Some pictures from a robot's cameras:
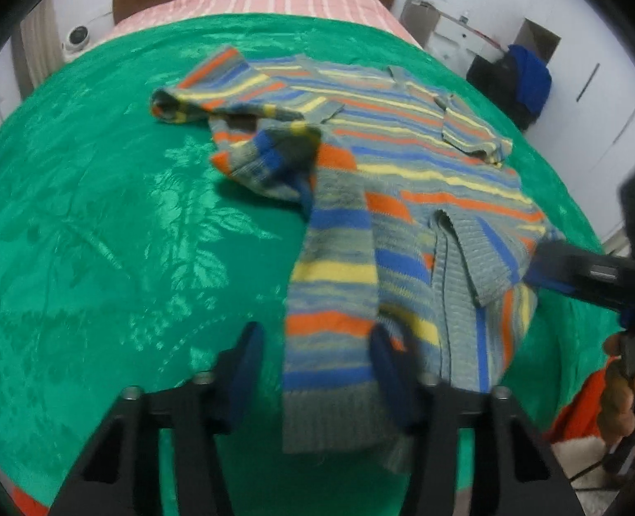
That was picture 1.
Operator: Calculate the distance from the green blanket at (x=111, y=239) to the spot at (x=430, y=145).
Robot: roughly 0.282 metres
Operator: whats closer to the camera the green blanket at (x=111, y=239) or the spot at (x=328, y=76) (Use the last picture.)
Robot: The green blanket at (x=111, y=239) is in front.
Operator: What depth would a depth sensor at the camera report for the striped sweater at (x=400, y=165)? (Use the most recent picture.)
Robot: The camera is 0.190 metres from the striped sweater at (x=400, y=165).
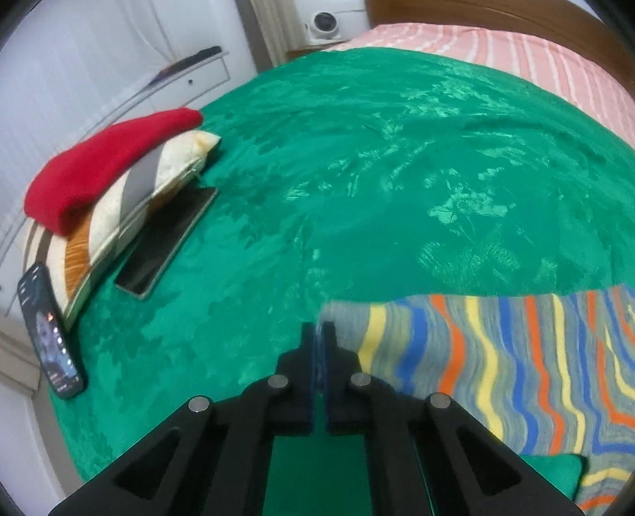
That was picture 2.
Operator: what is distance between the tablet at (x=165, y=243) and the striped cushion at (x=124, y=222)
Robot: Close to 0.066 metres.
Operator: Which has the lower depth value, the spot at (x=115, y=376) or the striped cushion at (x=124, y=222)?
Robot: The spot at (x=115, y=376) is nearer.
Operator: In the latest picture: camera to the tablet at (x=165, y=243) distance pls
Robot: The camera is 0.244 metres from the tablet at (x=165, y=243).
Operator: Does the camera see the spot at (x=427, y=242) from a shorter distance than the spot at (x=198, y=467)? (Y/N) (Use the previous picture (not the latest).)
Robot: N
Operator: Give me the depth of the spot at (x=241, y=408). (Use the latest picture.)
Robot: The depth is 0.061 metres.
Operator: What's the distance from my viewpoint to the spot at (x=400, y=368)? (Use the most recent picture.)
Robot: It's roughly 0.129 metres from the lens.
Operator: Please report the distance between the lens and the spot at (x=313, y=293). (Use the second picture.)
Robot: About 0.182 metres.
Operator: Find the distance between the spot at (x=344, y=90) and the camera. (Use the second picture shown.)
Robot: Looks like 0.391 metres.
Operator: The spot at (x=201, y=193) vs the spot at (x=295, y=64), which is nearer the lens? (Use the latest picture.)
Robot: The spot at (x=201, y=193).
